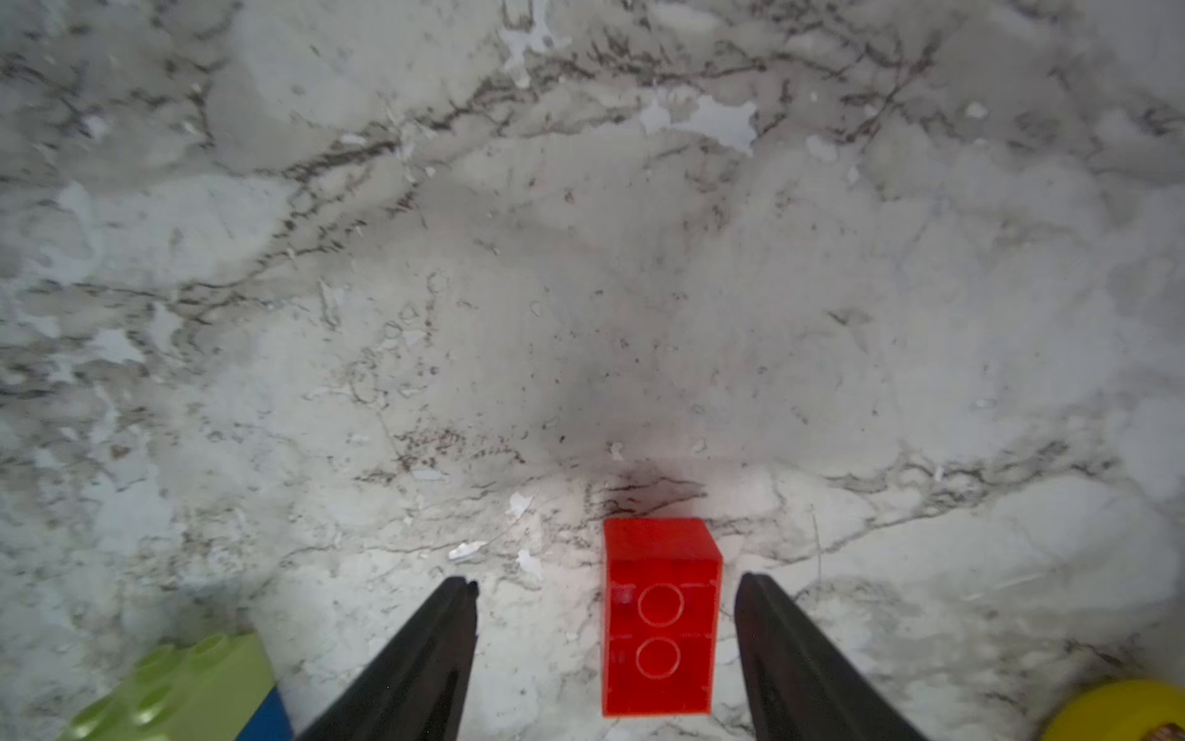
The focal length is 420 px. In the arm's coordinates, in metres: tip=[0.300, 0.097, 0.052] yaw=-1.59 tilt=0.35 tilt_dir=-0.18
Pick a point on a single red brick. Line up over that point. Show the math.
Single red brick: pixel (660, 617)
Spot straight below the gripper: (591, 527)
Gap right in the image ≈ 0.019 m
Gap up in the image ≈ -0.017 m
Image right, in the arm's axes = (cos(yaw), sin(yaw)) = (cos(-1.59), sin(-1.59)) = (-0.019, -1.000)
Image up, in the arm's axes = (-sin(yaw), cos(yaw)) = (1.000, -0.019)
Move = gap right × image right + gap up × image up = 0.019 × (-0.019, -1.000) + (-0.017) × (1.000, -0.019) = (-0.017, -0.019) m
Goal = tip + move = (0.300, 0.097) + (-0.017, -0.019) = (0.283, 0.078) m
Distance to move = √((-0.017)² + (-0.019)²) = 0.025 m
Lined up already (within 0.02 m)? 0.025 ≥ 0.02, so no
